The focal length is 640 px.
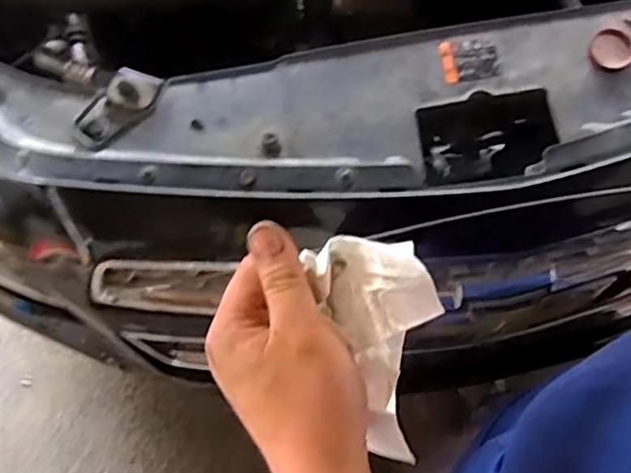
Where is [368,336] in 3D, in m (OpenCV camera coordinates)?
(0.029, 0.055, 0.351)

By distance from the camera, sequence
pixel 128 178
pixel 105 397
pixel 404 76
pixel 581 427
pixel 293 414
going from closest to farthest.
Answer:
pixel 293 414
pixel 581 427
pixel 128 178
pixel 404 76
pixel 105 397

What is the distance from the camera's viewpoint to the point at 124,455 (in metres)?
1.463

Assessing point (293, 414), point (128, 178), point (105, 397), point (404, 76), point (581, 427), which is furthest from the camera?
point (105, 397)

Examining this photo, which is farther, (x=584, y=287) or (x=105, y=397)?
(x=105, y=397)

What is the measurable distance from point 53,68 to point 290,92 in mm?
282

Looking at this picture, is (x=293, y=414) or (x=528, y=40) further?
(x=528, y=40)

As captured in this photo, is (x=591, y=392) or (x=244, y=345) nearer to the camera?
(x=244, y=345)

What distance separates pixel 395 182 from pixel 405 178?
0.011 m

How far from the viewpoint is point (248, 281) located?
0.367 metres

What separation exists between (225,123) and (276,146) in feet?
0.190

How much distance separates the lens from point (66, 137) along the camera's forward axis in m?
0.649

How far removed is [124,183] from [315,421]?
0.357 metres

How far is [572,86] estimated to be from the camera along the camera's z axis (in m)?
0.649

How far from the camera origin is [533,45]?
66.2 cm

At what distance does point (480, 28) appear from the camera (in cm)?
66.3

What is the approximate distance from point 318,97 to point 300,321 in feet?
1.200

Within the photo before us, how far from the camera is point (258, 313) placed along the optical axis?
359mm

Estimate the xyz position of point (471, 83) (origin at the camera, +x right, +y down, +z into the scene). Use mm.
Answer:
(159, -157, 650)

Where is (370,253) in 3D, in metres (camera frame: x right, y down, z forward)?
(0.031, 0.009, 0.354)

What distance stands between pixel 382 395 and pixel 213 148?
0.367 meters

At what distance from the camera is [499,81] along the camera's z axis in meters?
0.651

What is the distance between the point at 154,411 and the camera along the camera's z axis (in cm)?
148.3
